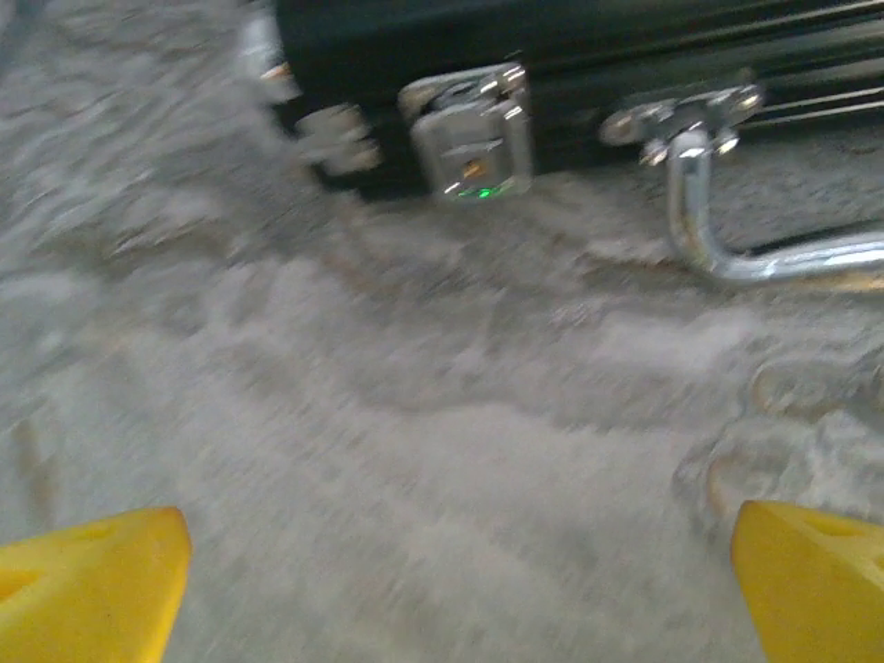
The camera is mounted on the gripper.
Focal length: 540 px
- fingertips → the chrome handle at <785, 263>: 101 mm
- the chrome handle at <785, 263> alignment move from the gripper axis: Right 78 mm, up 31 mm
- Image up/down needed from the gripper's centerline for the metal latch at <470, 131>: Up
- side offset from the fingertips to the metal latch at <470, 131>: Right 3 mm
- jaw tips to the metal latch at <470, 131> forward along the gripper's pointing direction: 69 mm
